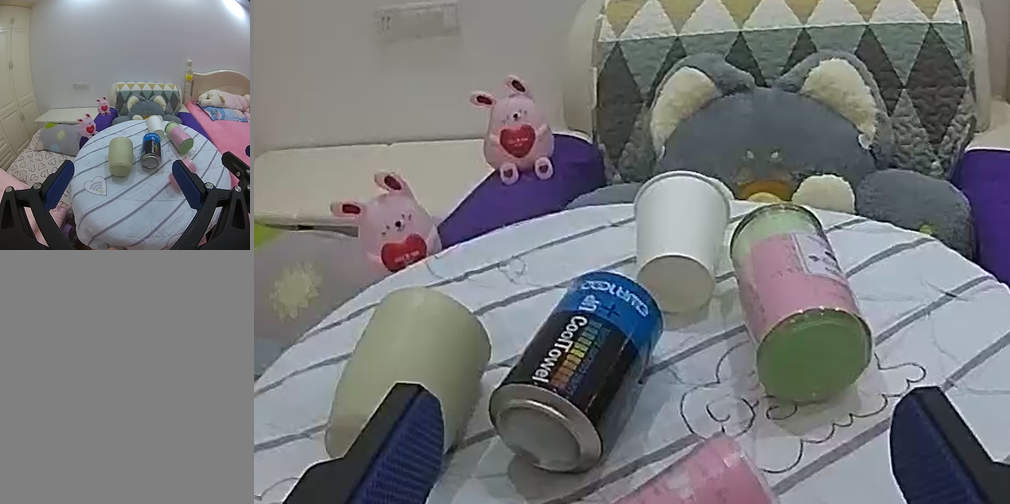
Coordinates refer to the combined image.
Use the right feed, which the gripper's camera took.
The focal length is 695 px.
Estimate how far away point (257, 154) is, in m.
1.78
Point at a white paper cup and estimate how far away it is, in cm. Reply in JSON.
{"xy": [676, 237], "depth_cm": 46.6}
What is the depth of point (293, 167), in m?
1.60
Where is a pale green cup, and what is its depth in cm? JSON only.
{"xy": [407, 366], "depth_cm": 34.8}
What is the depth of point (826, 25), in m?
1.13
